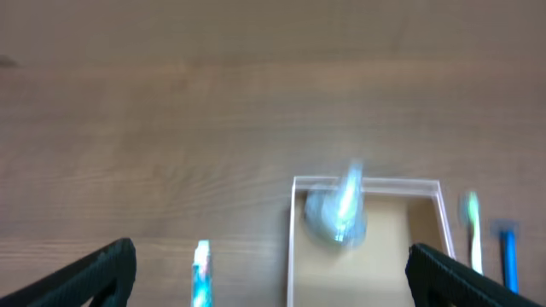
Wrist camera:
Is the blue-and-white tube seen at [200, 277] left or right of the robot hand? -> Left.
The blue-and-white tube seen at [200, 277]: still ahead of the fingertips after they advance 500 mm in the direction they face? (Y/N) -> N
